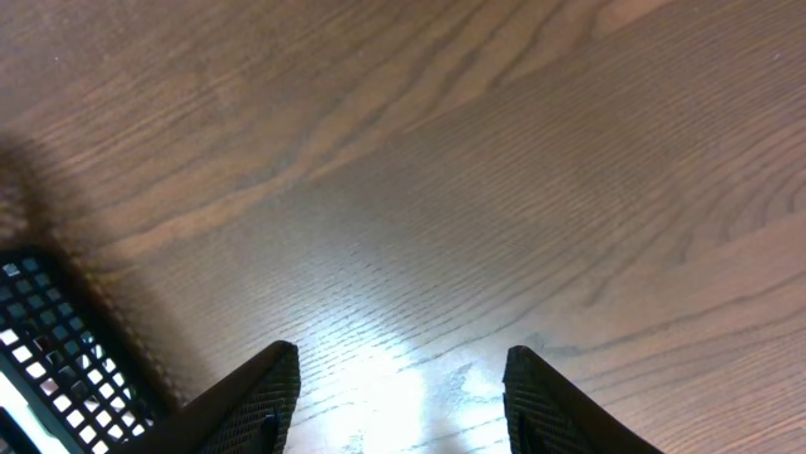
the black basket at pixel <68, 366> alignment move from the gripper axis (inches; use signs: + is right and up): [-8.3, -4.6]
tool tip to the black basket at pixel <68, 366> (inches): 10.6
